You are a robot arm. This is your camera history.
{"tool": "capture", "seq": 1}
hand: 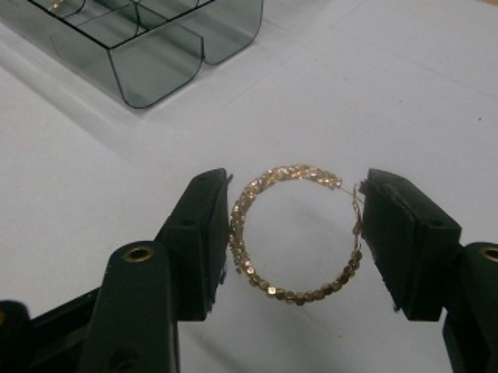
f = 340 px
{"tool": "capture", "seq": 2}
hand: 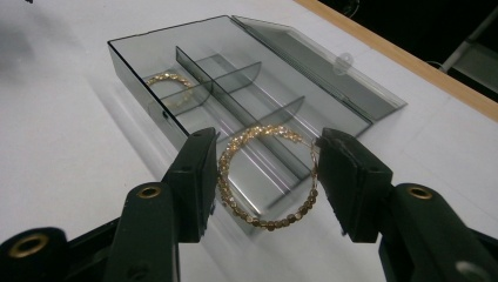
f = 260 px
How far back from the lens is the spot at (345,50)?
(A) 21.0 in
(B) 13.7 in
(B) 13.7 in

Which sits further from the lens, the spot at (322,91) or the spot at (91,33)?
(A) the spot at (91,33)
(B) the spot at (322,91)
(A) the spot at (91,33)

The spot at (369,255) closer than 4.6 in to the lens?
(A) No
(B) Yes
(A) No

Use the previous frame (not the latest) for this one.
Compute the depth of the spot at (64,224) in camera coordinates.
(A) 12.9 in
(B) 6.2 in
(B) 6.2 in

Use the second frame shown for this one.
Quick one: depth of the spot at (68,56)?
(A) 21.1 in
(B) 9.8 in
(B) 9.8 in

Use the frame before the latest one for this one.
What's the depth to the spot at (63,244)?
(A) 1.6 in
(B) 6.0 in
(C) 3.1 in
(B) 6.0 in

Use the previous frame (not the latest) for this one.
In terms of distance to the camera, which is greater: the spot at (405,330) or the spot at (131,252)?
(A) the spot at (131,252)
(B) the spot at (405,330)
(B) the spot at (405,330)

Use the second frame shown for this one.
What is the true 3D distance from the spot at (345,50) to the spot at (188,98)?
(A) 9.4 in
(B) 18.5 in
(A) 9.4 in

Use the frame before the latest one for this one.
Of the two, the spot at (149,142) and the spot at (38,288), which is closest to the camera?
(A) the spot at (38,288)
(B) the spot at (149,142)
(A) the spot at (38,288)

